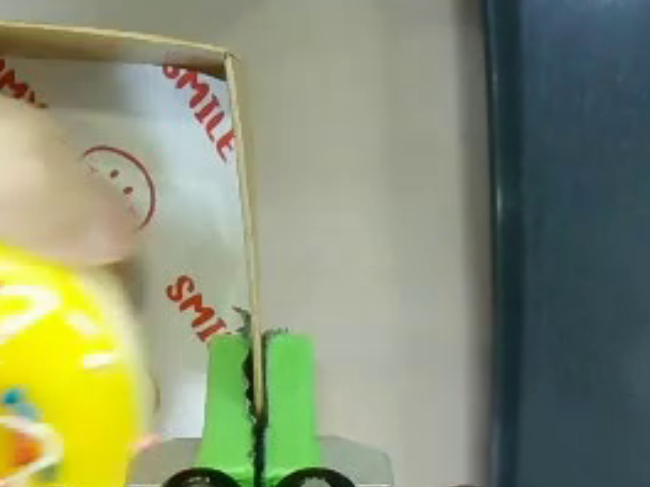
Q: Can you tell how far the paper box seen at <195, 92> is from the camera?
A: 5.9 in
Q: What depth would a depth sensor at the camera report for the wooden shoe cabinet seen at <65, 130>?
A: I don't see a wooden shoe cabinet.
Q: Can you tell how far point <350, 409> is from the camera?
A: 16.4 in
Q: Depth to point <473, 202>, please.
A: 14.5 in
